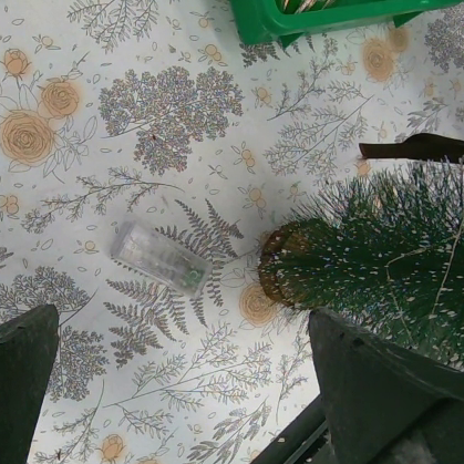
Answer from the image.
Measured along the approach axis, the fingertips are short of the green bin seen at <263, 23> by 27.6 cm.
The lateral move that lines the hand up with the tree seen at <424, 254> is 10.6 cm to the right.
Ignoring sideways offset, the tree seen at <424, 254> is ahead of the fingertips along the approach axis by 4.3 cm.
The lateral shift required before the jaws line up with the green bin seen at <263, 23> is 6.0 cm to the right.
